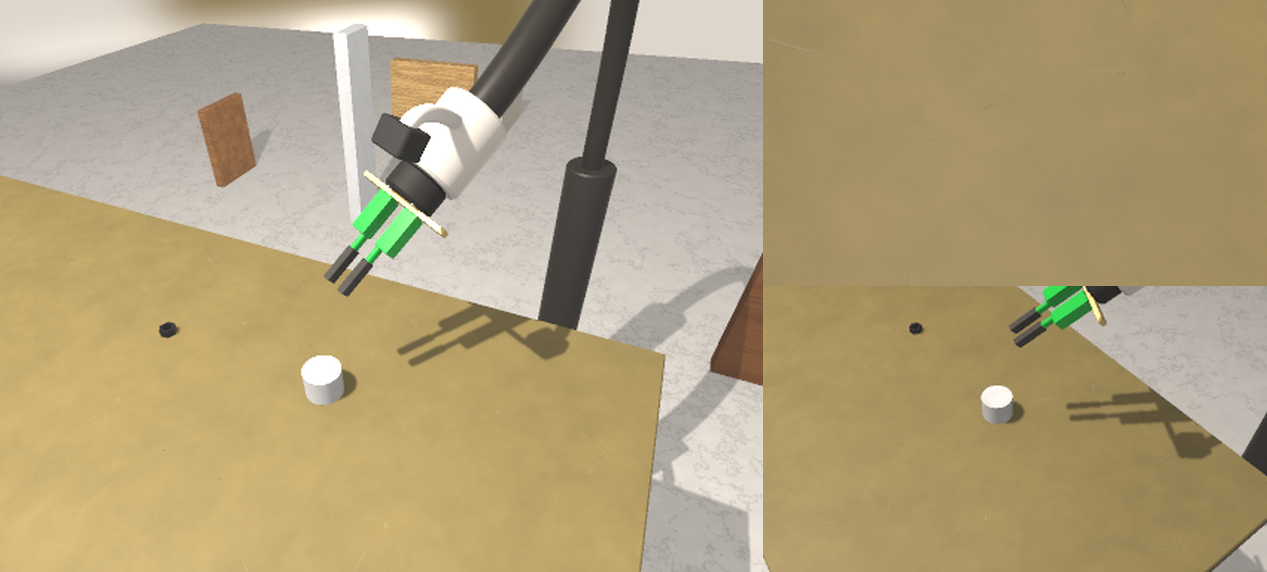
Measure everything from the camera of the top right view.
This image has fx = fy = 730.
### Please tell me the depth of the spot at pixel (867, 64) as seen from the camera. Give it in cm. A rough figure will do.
35 centimetres.

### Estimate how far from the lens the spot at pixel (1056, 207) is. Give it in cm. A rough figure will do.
34 centimetres.

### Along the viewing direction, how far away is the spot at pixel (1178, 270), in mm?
333 millimetres.

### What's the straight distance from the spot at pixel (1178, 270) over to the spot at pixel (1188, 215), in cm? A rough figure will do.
3 centimetres.

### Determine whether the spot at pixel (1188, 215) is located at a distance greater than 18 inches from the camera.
Nope.

